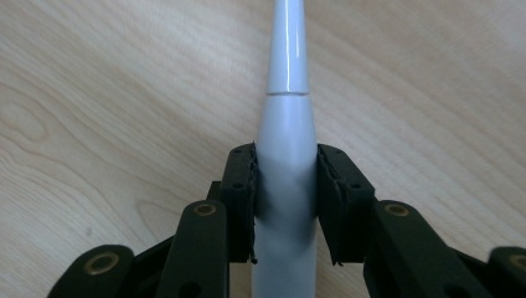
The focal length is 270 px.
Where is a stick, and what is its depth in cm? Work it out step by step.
Pixel: (285, 124)
Endpoints: (256, 148), (316, 149)
Apparent size = √((316 − 256)² + (149 − 148)²) = 60 px
Real size ≈ 2.1 cm
Depth = focal length × real size / apparent size = 270 × 2.1 / 60 = 9.4 cm
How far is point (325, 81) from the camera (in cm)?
12.6
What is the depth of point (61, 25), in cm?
12.5
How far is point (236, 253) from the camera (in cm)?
7.9
